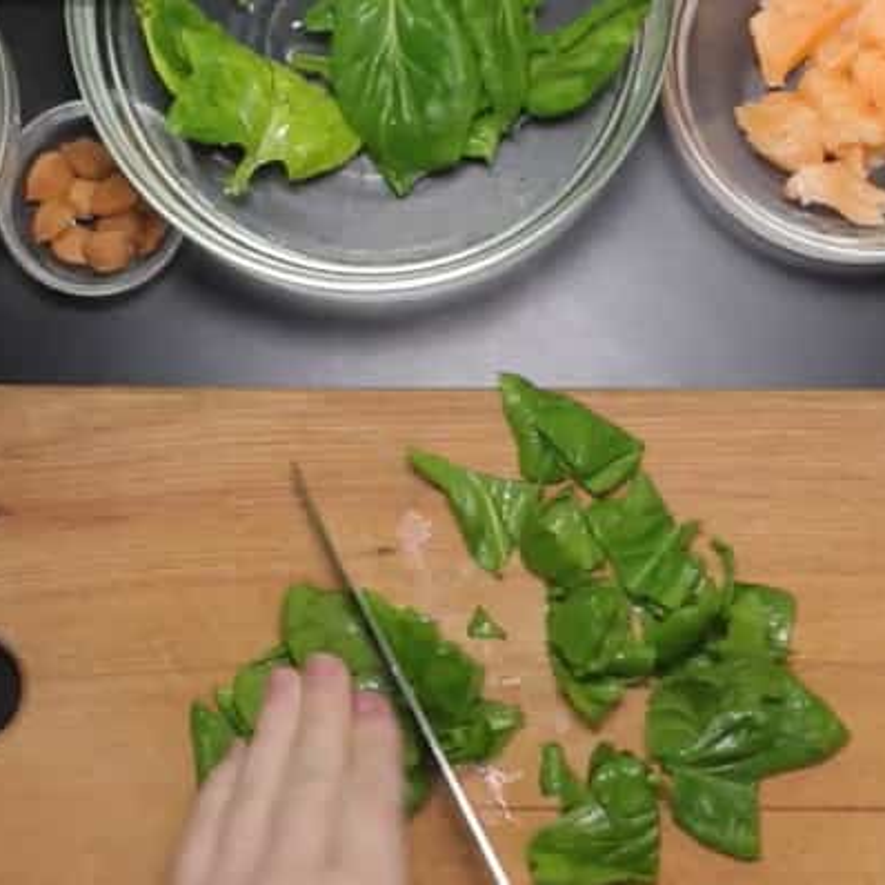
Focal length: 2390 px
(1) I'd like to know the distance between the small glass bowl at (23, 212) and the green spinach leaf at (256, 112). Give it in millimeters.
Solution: About 90 mm
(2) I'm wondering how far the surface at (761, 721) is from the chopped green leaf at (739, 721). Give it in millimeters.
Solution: About 7 mm
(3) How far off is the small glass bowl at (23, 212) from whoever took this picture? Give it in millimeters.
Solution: About 767 mm
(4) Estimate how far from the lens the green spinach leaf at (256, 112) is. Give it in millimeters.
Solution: About 733 mm
